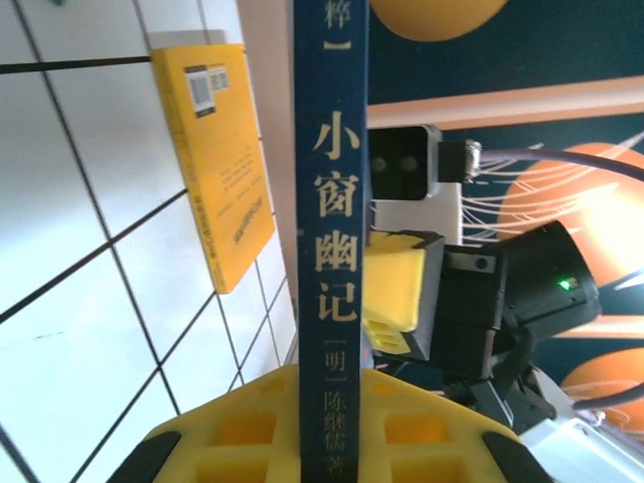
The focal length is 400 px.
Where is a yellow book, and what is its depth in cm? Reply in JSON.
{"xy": [202, 81], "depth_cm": 33.0}
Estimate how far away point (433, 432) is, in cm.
6.5
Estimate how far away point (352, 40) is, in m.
0.046
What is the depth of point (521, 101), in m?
0.508
